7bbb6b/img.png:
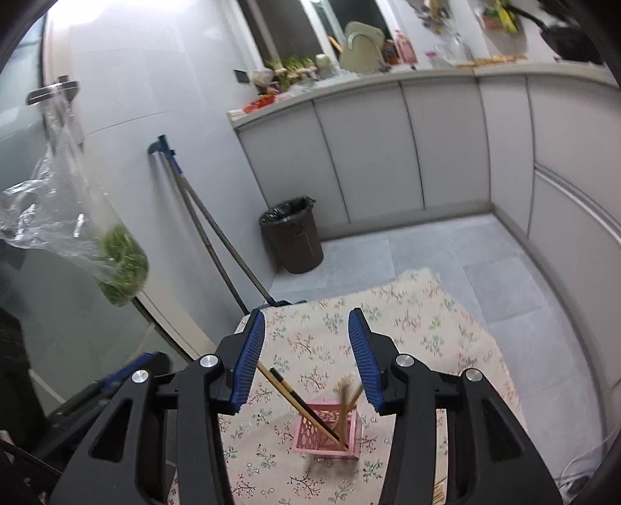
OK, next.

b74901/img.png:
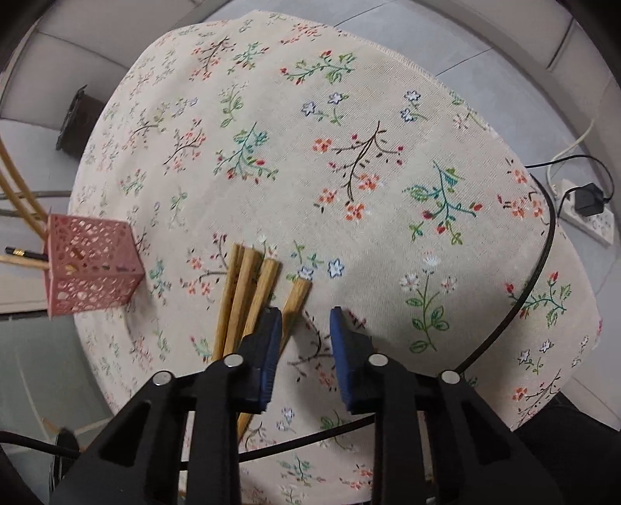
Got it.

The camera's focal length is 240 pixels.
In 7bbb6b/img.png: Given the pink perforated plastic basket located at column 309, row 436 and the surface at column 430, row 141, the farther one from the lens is the surface at column 430, row 141.
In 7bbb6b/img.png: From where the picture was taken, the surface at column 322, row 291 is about 40.7 inches away.
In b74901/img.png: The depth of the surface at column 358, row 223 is 4.9 inches.
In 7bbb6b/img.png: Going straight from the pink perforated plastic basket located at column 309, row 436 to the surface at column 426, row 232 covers 42.9 inches.
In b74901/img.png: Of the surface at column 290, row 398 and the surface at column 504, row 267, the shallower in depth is the surface at column 504, row 267.
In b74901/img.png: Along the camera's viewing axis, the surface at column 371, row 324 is 4.8 inches out.
